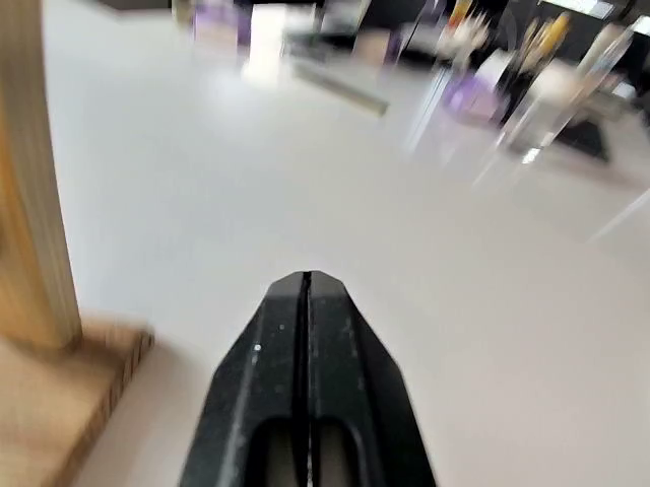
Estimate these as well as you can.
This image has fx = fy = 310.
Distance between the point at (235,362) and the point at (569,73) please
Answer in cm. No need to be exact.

63 centimeters

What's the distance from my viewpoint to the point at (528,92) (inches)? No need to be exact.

20 inches

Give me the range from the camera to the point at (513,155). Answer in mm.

521 millimeters

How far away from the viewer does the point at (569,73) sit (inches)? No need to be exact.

18 inches

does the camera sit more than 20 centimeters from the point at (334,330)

no

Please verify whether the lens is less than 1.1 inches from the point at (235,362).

no

